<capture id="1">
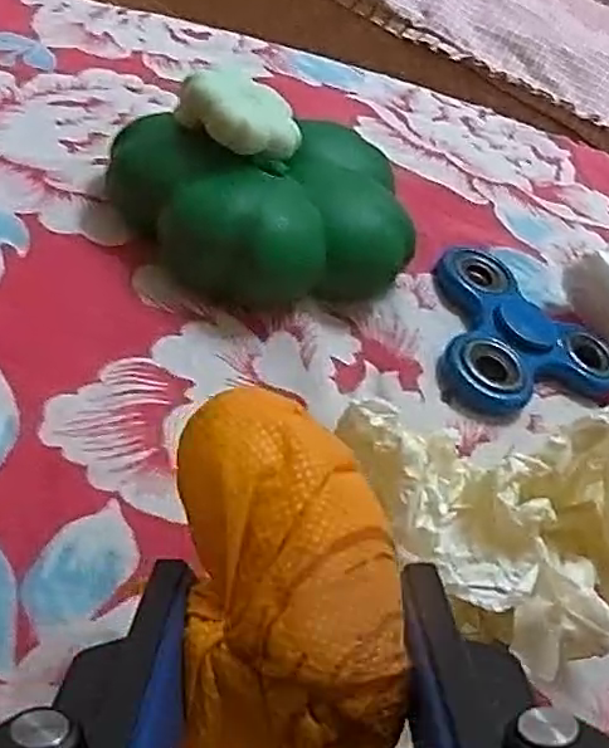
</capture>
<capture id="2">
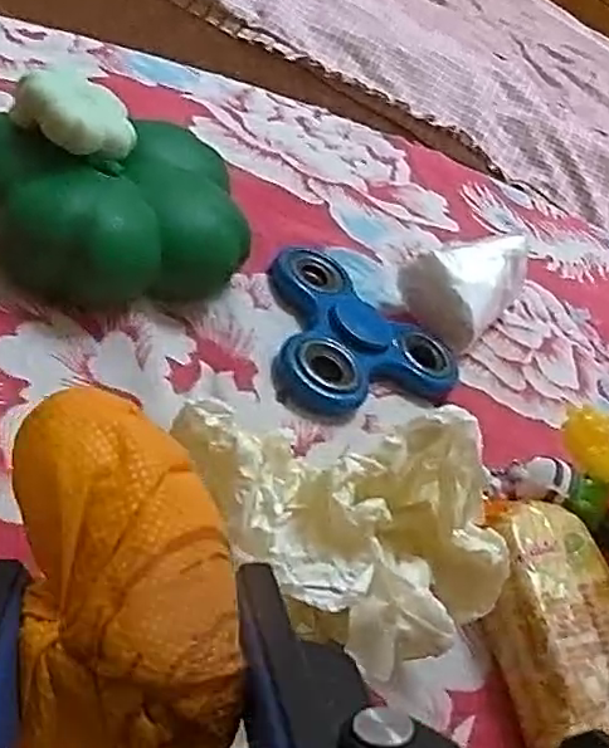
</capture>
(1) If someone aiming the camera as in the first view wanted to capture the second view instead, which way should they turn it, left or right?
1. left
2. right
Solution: 2
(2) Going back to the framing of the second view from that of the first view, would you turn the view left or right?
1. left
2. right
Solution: 2
